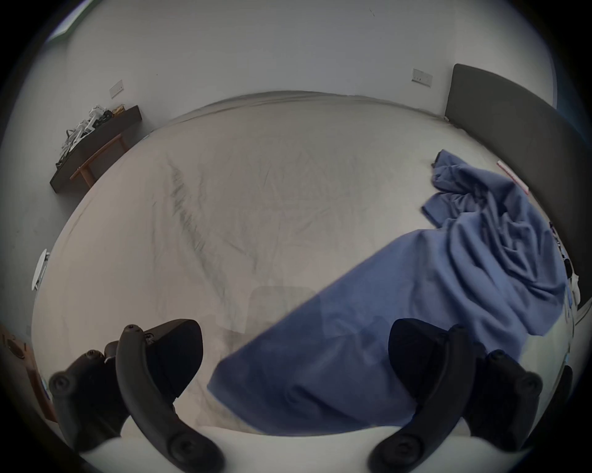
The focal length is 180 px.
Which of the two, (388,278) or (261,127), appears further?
(261,127)

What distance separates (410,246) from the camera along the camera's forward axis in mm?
145

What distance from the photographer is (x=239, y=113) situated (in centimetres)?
53.5

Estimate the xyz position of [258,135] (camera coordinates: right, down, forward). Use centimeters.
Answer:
(-8.3, -22.4, 33.7)

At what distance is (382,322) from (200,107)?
136.9 cm

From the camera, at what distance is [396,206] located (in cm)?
18.2

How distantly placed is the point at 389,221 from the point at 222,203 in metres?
0.190

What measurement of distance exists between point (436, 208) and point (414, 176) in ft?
0.249

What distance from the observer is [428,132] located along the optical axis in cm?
40.9

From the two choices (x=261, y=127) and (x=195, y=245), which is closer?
(x=195, y=245)

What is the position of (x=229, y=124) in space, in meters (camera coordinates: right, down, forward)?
(-0.199, -0.339, 0.433)

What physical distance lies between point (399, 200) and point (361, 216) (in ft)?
0.218

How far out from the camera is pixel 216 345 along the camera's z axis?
0.335 feet

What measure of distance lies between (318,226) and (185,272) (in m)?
0.134

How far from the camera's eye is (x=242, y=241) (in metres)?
0.159

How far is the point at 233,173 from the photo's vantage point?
23.7 centimetres

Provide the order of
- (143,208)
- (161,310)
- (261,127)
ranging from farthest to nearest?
1. (261,127)
2. (143,208)
3. (161,310)

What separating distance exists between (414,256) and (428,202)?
0.324 ft

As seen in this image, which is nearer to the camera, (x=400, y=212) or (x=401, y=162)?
(x=400, y=212)

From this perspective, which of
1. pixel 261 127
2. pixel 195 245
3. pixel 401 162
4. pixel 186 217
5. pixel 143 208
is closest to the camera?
pixel 195 245

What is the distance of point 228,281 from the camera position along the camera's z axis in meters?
0.134

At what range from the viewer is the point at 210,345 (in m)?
0.102

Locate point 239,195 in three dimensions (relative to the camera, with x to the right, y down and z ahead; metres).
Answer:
(-0.069, -0.051, 0.203)
